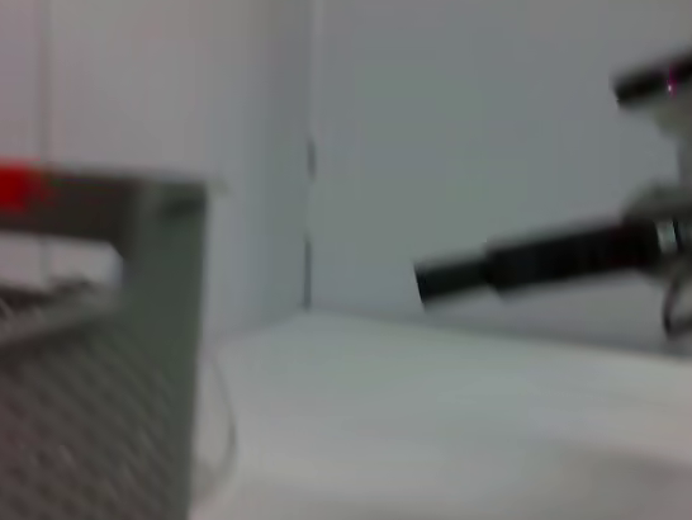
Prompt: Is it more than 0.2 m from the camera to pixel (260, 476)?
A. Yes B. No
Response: A.

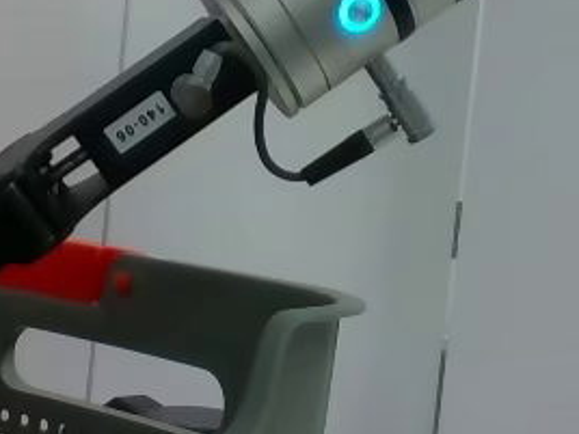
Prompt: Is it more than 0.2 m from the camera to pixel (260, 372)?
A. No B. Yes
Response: B.

